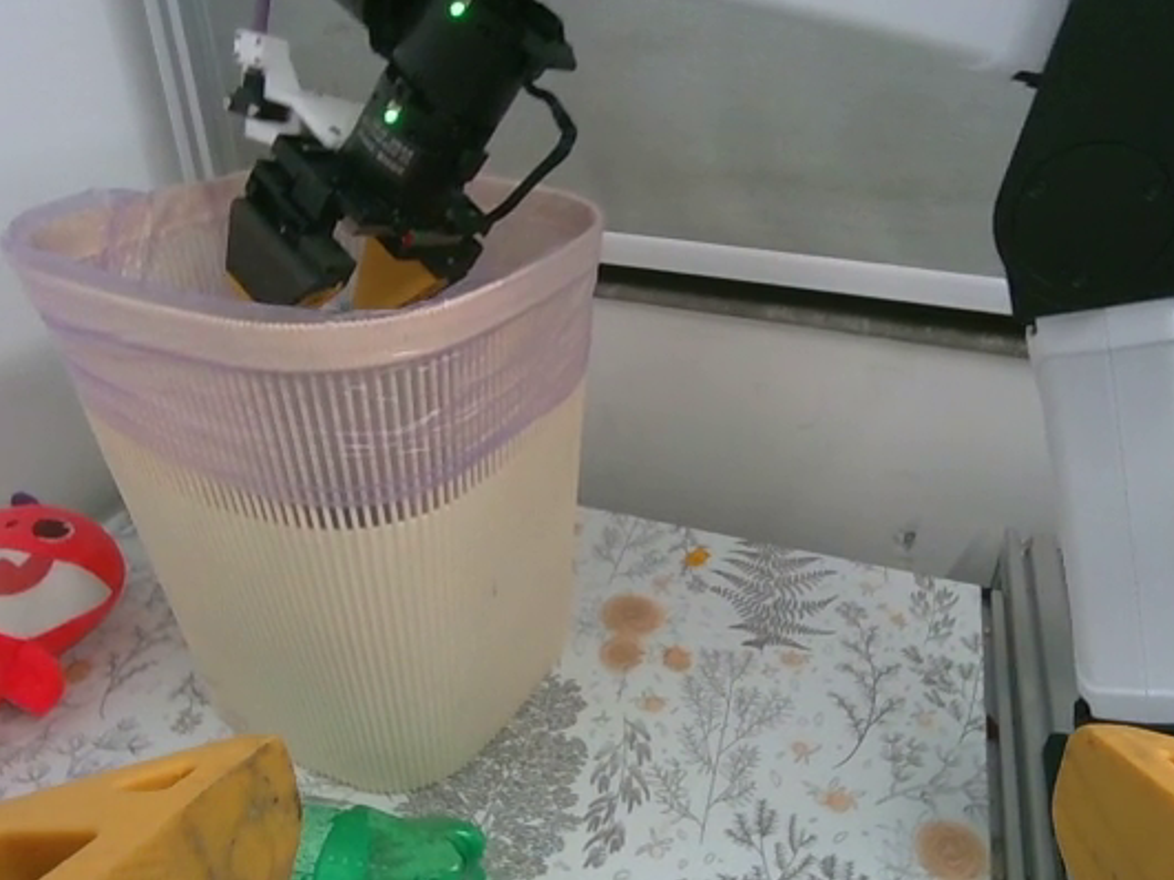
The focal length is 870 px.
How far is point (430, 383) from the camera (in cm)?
37.2
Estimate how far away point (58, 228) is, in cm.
42.8
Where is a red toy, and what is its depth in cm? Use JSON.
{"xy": [40, 567], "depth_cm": 54.0}
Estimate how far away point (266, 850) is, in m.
0.089
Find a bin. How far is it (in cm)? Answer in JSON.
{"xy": [350, 485], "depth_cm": 38.1}
